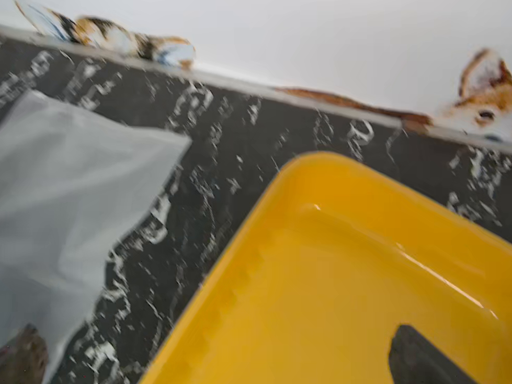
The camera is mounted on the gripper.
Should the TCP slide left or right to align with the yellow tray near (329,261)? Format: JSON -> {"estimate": "right"}
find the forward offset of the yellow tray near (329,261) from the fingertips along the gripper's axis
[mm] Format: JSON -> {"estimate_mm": 197}
